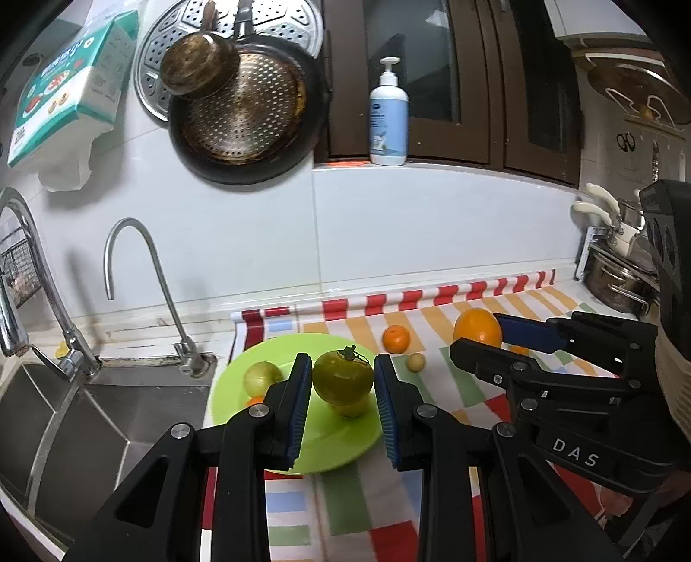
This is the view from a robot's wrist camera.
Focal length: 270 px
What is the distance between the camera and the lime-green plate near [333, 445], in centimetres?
around 23.8 cm

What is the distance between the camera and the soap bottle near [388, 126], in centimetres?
around 33.9 cm

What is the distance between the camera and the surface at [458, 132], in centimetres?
around 41.1 cm

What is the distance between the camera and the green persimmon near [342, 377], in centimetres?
around 11.4 cm

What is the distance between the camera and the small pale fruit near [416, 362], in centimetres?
around 33.3 cm

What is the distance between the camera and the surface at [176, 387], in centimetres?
around 33.7 cm

